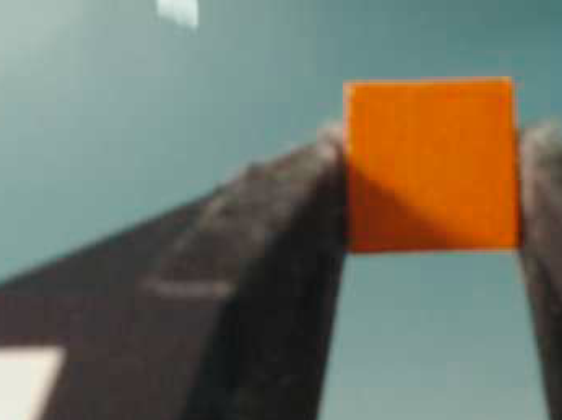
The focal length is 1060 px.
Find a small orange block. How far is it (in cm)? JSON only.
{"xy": [431, 143], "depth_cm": 14.6}
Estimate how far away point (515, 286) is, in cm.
29.6
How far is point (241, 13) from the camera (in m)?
0.308
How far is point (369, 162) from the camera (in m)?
0.146
